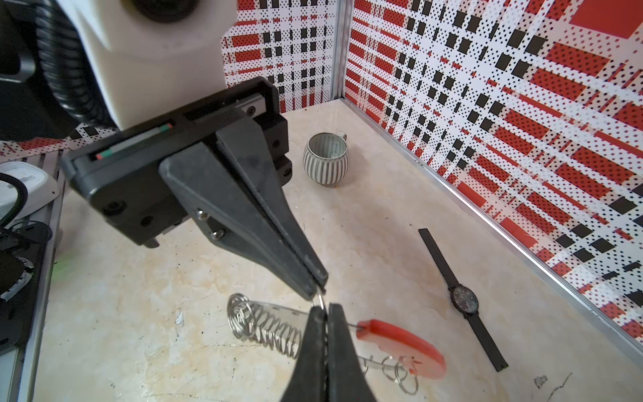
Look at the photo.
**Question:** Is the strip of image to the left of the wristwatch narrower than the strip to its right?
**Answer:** No

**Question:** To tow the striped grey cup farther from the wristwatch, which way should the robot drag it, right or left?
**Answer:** Left

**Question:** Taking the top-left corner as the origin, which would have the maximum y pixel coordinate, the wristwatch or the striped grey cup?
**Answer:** The wristwatch

